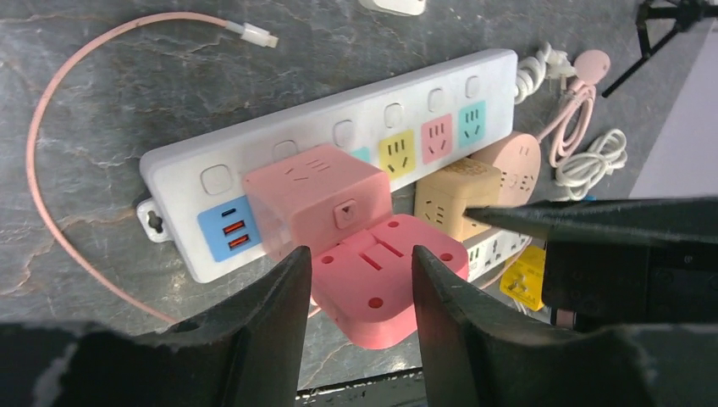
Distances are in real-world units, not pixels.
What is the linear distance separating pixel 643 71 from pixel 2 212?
2.494 ft

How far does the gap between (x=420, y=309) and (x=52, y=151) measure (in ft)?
0.61

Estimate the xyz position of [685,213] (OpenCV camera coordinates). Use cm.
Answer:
(13.3, 0.4, 15.1)

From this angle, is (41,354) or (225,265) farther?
(225,265)

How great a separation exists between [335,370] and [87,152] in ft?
0.93

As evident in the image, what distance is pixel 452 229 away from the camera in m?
0.31

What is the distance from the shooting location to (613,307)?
0.18 metres

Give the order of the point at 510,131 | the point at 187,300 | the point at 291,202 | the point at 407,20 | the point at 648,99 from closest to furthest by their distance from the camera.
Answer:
the point at 291,202, the point at 187,300, the point at 407,20, the point at 510,131, the point at 648,99

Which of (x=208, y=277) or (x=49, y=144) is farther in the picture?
(x=208, y=277)

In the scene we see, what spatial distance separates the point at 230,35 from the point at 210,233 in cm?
11.2

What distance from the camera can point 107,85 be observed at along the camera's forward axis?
0.18 meters

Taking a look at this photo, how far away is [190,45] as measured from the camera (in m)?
0.19

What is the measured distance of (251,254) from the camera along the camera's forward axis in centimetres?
22.7

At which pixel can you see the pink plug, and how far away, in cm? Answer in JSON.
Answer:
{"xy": [317, 199], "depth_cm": 16.8}

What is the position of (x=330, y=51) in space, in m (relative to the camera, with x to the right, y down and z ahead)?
(-0.023, -0.102, 0.242)

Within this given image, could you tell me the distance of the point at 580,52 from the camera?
17.11 inches

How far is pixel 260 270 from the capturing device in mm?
269

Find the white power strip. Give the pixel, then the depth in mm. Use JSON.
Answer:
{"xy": [356, 119], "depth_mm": 237}

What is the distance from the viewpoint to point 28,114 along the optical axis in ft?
0.54
